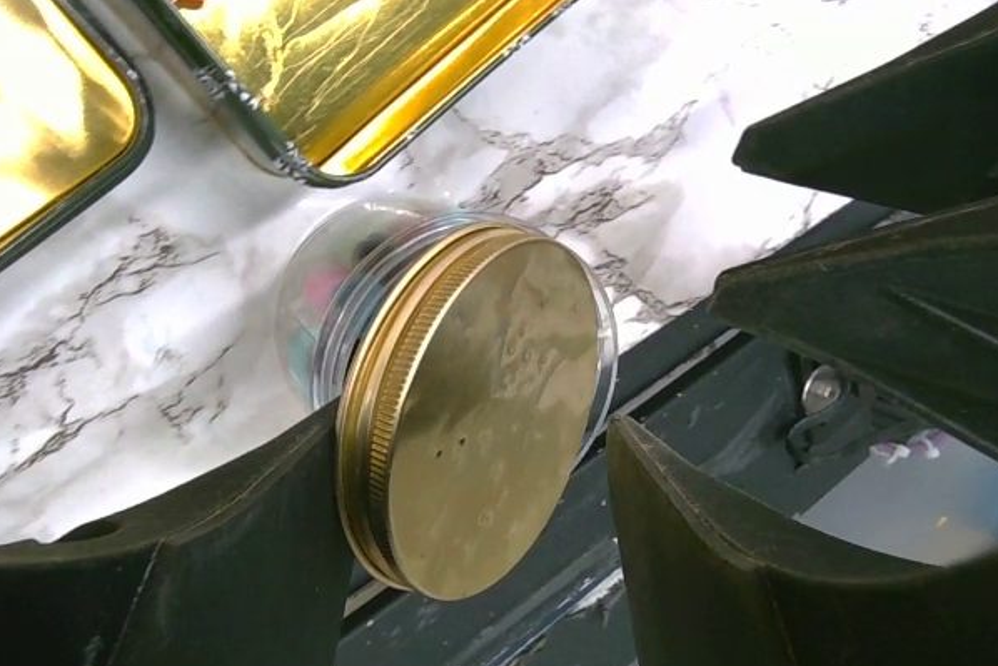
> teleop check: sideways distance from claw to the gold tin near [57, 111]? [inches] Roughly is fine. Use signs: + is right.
-4
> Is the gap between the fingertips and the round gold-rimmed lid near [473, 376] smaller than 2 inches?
yes
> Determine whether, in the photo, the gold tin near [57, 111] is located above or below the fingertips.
above
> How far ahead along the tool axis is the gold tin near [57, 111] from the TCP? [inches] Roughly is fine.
2
